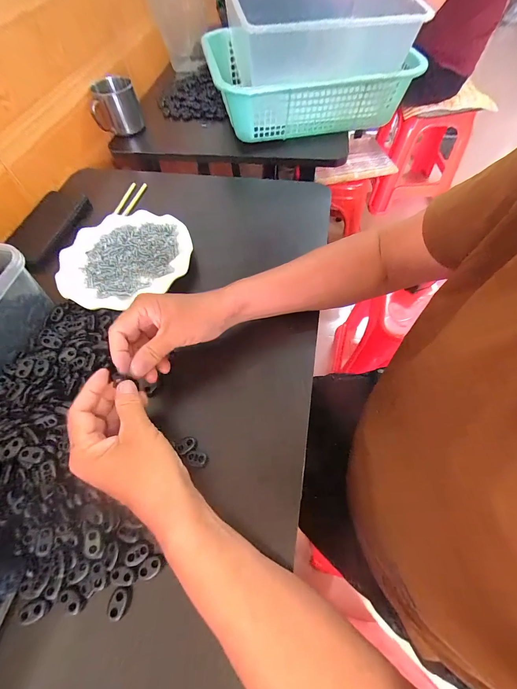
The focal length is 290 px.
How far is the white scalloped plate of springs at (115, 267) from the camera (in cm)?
42.4
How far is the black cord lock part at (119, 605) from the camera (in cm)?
24.1
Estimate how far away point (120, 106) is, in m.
0.57
